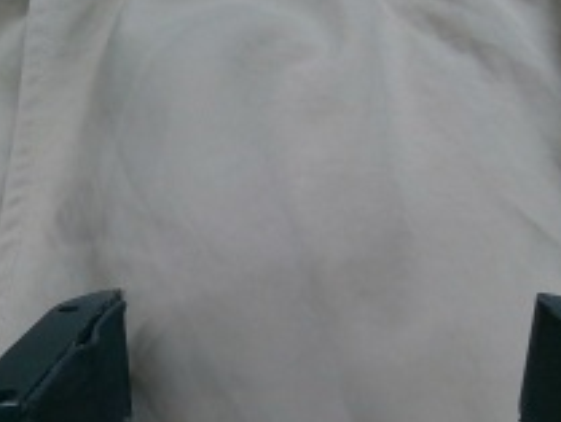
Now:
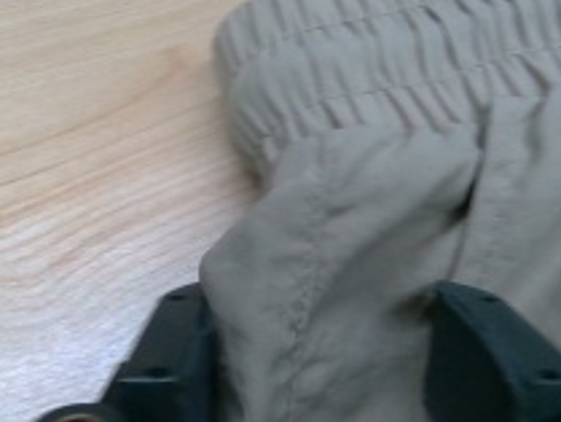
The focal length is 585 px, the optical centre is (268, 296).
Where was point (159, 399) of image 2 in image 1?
on the gripper
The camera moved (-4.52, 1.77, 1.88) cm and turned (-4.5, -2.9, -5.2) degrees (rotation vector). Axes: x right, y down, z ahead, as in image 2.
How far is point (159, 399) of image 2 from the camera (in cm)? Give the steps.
Same point in image 1: it moves with the camera, so can't triangulate
Depth by eye ≈ 7.1 cm
